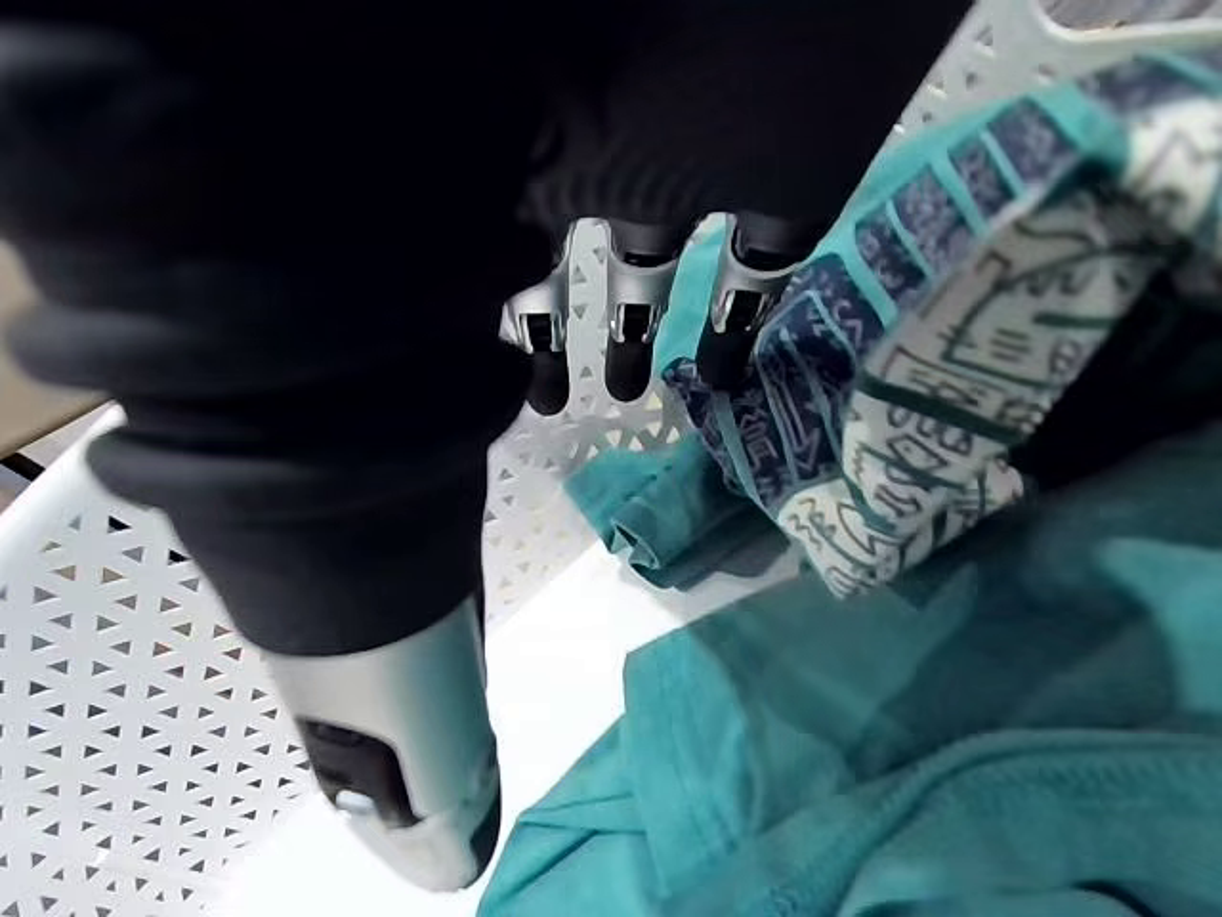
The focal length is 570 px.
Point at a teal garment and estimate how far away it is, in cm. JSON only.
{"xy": [673, 545], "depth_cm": 21.0}
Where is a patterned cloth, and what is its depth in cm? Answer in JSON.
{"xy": [995, 247], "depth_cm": 10.4}
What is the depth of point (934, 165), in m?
0.136
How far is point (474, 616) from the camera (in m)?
0.077
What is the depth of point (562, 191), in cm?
6.3
